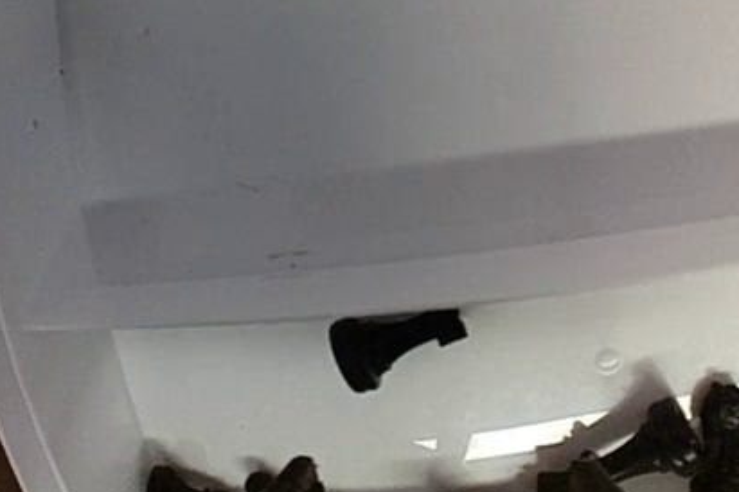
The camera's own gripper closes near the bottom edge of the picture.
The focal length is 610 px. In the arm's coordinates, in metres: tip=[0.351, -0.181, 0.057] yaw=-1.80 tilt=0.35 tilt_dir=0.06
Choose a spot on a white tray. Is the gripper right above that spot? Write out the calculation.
White tray: at (585, 36)
Spot straight below the gripper: (464, 384)
Offset right in the image ≈ 0.026 m
Offset up in the image ≈ 0.080 m
Image right, in the arm's axes = (cos(yaw), sin(yaw)) = (cos(-1.80), sin(-1.80)) = (-0.227, -0.974)
Image up, in the arm's axes = (-sin(yaw), cos(yaw)) = (0.974, -0.227)
Move = offset right * image right + offset up * image up = 0.026 * (-0.227, -0.974) + 0.080 * (0.974, -0.227) = (0.072, -0.043) m
Target = tip + move = (0.351, -0.181) + (0.072, -0.043) = (0.423, -0.224) m
Length of the move = sqrt(0.072^2 + (-0.043)^2) = 0.084 m
Lined up (within 0.02 m)? 0.084 >= 0.02, so no
